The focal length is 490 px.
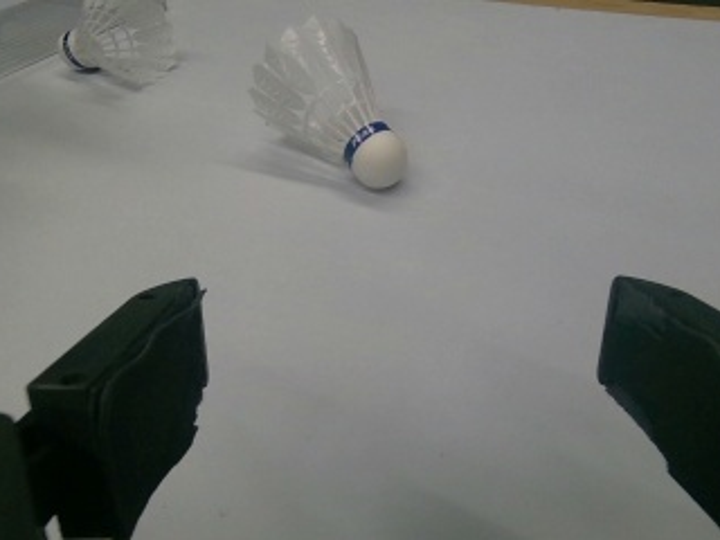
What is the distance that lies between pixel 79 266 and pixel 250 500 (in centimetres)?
12.9

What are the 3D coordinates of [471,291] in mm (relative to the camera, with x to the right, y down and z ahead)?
(41, 8, 180)

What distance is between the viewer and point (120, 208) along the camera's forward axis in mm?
230

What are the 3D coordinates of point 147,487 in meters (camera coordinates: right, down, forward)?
(-0.031, 0.031, 0.070)

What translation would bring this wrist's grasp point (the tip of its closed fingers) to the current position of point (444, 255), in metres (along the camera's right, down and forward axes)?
(0.024, -0.012, 0.082)

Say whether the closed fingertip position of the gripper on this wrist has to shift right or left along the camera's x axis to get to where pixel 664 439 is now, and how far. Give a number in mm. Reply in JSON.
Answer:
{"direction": "right", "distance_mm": 41}

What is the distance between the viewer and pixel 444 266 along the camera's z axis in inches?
7.46

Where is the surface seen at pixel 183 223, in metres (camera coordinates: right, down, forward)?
(-0.079, -0.021, 0.218)

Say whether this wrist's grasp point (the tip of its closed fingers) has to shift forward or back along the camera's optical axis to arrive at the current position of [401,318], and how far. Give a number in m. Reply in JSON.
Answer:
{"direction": "forward", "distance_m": 0.061}

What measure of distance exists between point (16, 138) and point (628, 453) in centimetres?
34.0

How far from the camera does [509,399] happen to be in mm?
148

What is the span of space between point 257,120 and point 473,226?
0.148 m

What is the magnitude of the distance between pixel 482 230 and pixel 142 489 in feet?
0.537

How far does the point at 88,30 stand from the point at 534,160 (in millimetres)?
293

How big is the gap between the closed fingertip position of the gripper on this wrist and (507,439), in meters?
0.060

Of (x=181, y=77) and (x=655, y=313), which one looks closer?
(x=655, y=313)

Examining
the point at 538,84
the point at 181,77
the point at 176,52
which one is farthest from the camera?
the point at 176,52

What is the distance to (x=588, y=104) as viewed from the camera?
27.0 cm

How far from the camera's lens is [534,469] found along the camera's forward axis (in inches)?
5.23

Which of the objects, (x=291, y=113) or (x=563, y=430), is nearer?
(x=563, y=430)

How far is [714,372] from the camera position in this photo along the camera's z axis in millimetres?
69

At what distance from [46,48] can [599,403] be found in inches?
17.93

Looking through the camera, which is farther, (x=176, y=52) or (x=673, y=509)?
(x=176, y=52)

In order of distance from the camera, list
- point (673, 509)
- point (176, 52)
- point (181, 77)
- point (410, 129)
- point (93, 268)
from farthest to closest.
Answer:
point (176, 52) > point (181, 77) > point (410, 129) > point (93, 268) > point (673, 509)

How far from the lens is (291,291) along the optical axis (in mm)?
185

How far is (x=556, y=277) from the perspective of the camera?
182 millimetres

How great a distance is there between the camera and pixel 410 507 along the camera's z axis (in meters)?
0.128
